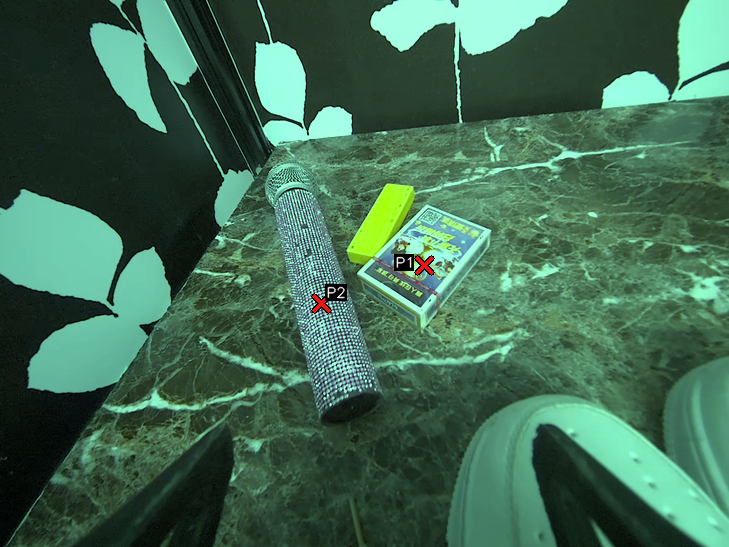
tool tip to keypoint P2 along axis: 105 mm
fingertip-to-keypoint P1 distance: 141 mm
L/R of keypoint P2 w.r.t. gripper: left
